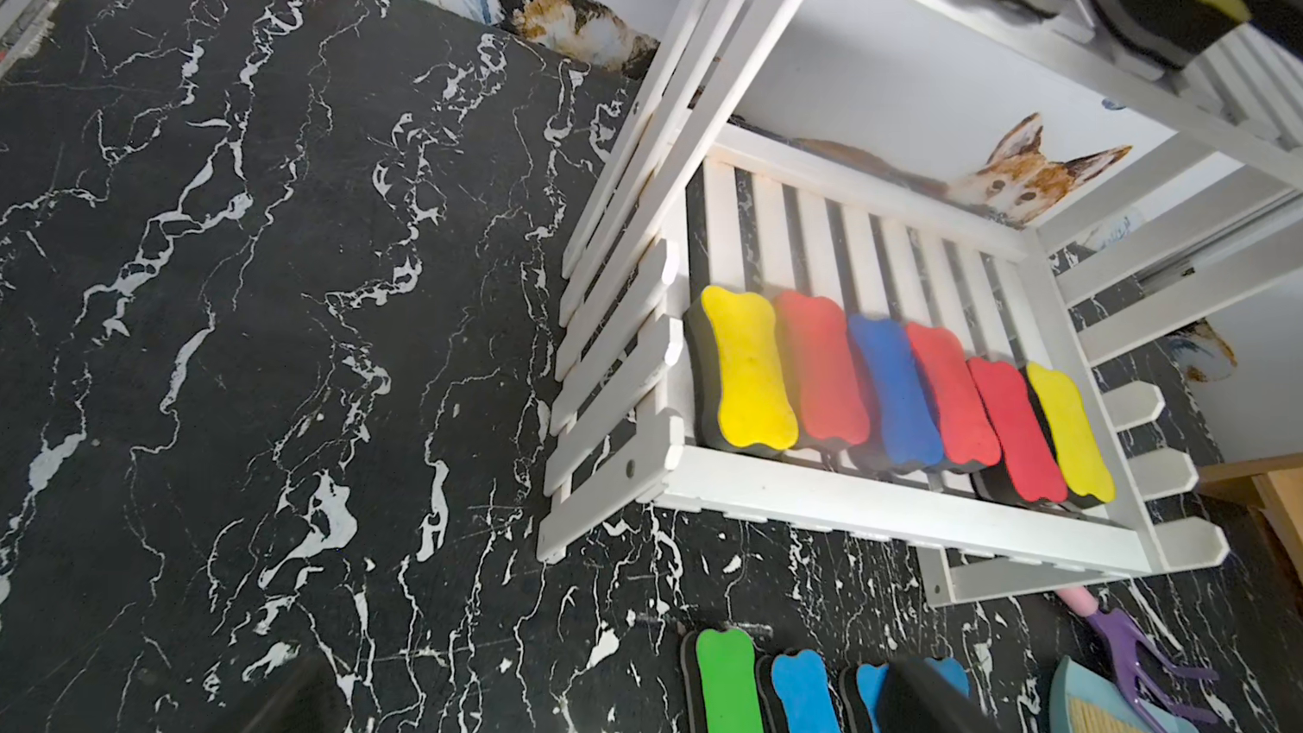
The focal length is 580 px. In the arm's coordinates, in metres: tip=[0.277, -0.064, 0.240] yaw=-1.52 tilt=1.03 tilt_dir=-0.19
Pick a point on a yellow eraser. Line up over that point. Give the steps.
Yellow eraser: pixel (1078, 453)
Where the gripper would land: (437, 705)
Error right in the image ~ 0.288 m
Error up in the image ~ 0.104 m
Image right, in the arm's axes = (cos(yaw), sin(yaw)) = (cos(-1.52), sin(-1.52)) = (0.051, -0.999)
Image up, in the arm's axes = (-sin(yaw), cos(yaw)) = (0.999, 0.051)
Move = error right * image right + error up * image up = 0.288 * (0.051, -0.999) + 0.104 * (0.999, 0.051) = (0.119, -0.282) m
Target = tip + move = (0.277, -0.064) + (0.119, -0.282) = (0.396, -0.346) m
Distance to move = sqrt(0.119**2 + (-0.282)**2) = 0.306 m
Lined up to begin with (within 0.02 m)? 0.306 >= 0.02, so no
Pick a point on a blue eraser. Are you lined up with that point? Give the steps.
Blue eraser: pixel (911, 443)
Where the gripper would land: (437, 705)
Error right in the image ~ 0.174 m
Error up in the image ~ 0.092 m
Image right, in the arm's axes = (cos(yaw), sin(yaw)) = (cos(-1.52), sin(-1.52)) = (0.051, -0.999)
Image up, in the arm's axes = (-sin(yaw), cos(yaw)) = (0.999, 0.051)
Move = error right * image right + error up * image up = 0.174 * (0.051, -0.999) + 0.092 * (0.999, 0.051) = (0.101, -0.169) m
Target = tip + move = (0.277, -0.064) + (0.101, -0.169) = (0.378, -0.233) m
Distance to move = sqrt(0.101**2 + (-0.169)**2) = 0.197 m
Lined up (within 0.02 m)? 0.197 >= 0.02, so no
